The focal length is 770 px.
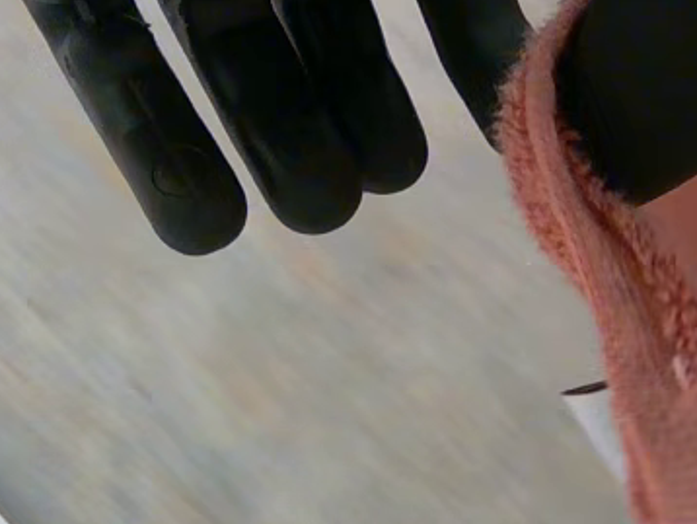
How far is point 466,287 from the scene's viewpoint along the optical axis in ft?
1.742

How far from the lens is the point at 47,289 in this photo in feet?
1.800

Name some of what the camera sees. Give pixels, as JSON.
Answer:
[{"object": "orange towel", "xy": [694, 373]}]

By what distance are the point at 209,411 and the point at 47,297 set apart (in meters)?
0.139

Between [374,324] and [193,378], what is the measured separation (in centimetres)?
13.0

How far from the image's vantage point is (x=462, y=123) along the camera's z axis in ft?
1.781

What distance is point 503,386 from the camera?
0.522 m

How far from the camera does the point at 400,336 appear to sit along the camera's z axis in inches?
20.91

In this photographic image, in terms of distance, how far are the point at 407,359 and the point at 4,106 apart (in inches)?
13.24

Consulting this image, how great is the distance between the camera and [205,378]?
1.763 ft

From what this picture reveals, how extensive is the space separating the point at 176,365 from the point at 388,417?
151 mm

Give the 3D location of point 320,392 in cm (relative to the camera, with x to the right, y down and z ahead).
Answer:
(-1.9, 8.9, 53.1)

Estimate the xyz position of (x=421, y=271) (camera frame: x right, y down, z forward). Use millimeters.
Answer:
(52, 7, 535)

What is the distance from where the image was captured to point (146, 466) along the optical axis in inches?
21.05

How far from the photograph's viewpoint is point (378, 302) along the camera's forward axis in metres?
0.535
